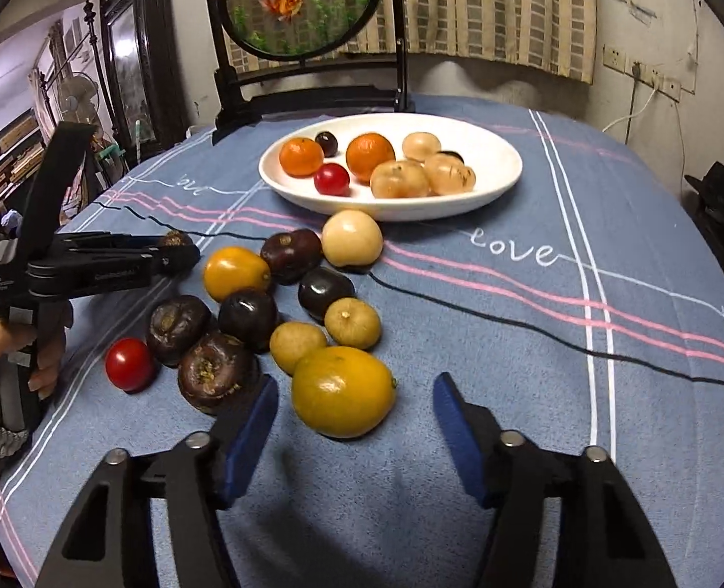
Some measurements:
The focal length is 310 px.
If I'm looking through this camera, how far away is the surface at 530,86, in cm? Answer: roughly 73.6cm
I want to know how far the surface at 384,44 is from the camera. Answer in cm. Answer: roughly 71.5cm
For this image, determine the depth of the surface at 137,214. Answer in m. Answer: roughly 0.298m
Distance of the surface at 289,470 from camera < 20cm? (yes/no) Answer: yes
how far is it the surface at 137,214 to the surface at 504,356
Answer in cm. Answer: roughly 40.5cm
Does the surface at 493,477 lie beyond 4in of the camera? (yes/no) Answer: no
